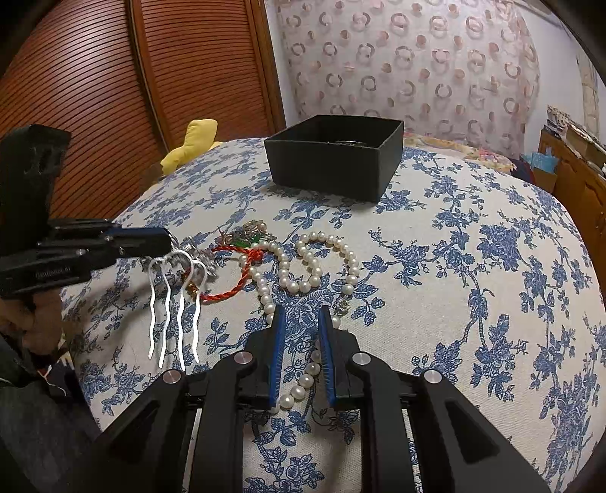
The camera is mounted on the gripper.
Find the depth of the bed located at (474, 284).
13.4 cm

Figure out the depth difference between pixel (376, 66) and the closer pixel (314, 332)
126.6 cm

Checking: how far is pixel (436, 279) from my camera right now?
14.4 cm

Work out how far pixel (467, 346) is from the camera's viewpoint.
10.6 cm

